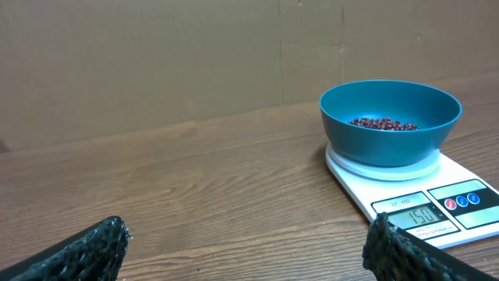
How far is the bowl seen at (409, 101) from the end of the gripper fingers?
38.4 cm
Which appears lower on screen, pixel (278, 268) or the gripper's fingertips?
Pixel (278, 268)
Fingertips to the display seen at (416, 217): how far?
25.8 cm
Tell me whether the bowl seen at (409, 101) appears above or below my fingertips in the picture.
Above
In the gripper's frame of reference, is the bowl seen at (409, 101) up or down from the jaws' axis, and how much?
Down by 4.1 cm
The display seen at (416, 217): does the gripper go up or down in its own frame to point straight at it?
Down
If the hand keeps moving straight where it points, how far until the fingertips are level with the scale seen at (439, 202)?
15.5 cm
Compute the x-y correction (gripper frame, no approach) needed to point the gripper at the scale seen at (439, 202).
Right by 21.4 cm, down by 11.5 cm
